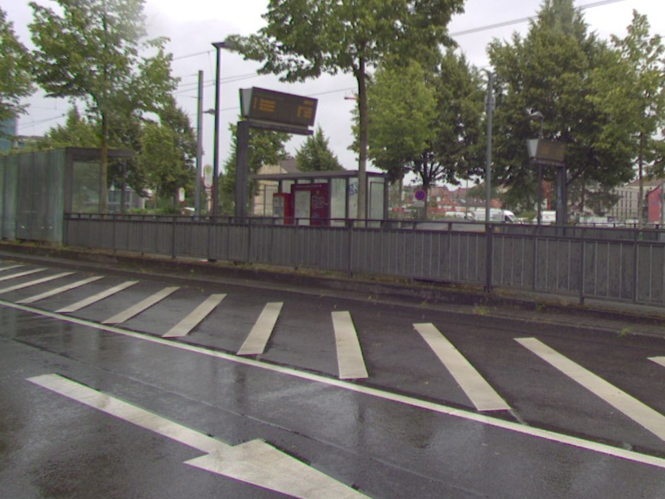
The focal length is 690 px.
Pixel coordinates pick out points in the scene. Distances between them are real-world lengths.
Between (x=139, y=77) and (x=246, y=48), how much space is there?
23.6 feet

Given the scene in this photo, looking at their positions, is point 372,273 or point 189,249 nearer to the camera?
point 372,273

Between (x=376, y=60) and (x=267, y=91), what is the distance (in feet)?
12.7

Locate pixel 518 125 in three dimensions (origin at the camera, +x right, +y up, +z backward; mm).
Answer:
(9263, 6005, -33134)

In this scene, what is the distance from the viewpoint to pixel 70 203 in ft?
66.5

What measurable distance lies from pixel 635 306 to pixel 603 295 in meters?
0.41

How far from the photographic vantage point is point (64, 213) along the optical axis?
2024 cm

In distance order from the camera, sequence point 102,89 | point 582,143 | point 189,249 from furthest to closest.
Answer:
point 582,143
point 102,89
point 189,249

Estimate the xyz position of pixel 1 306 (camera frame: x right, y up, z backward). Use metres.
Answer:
(-5.09, -0.84, -11.85)

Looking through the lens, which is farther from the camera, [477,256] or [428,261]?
[428,261]

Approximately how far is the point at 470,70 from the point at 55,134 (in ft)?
171

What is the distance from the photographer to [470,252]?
30.9 feet

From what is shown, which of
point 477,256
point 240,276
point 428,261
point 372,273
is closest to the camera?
point 477,256

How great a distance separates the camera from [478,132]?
3821 centimetres

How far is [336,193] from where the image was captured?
102ft

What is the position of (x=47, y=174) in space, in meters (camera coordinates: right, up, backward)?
(-7.96, 2.14, -21.09)

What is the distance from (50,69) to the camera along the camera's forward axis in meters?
17.9

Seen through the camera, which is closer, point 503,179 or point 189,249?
point 189,249

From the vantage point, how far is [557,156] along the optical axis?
21.3 metres

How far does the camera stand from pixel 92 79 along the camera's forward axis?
18.0 metres

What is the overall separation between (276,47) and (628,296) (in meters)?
7.95

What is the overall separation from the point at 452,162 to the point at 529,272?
30.3 m

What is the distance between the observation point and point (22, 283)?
15577 millimetres
